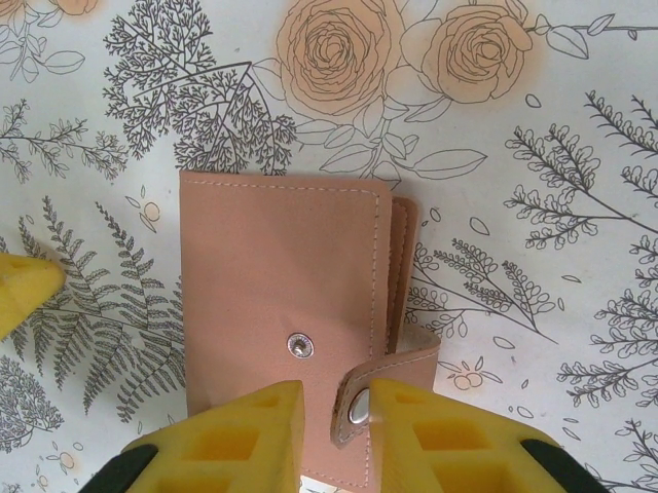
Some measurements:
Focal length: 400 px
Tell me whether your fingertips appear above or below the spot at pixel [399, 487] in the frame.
Above
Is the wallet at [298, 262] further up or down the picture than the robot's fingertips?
Up
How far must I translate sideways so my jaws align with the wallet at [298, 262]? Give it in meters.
0.011 meters left
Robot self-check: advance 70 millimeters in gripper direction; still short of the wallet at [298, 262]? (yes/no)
No
